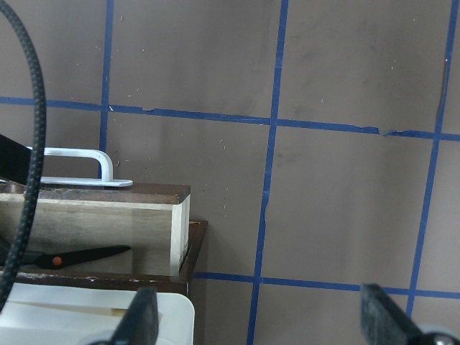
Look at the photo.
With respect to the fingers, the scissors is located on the left.
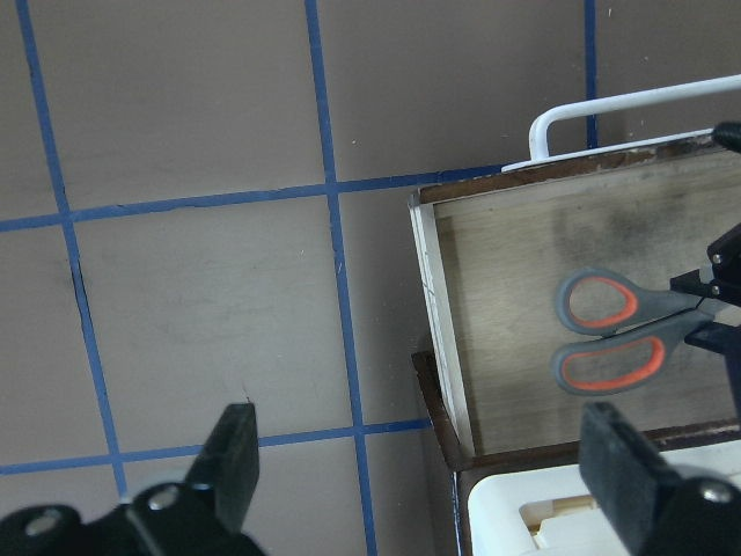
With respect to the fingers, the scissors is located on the right.
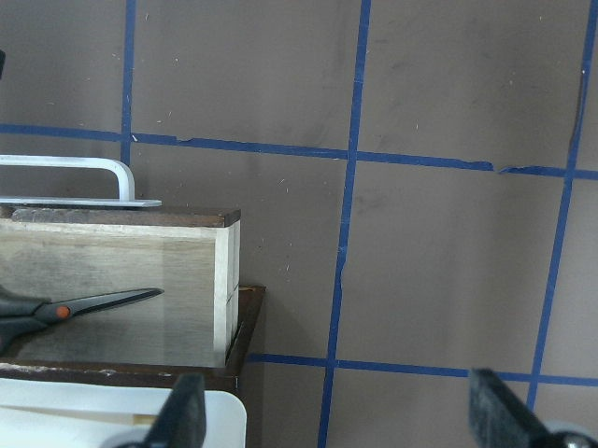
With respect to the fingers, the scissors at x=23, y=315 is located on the left.
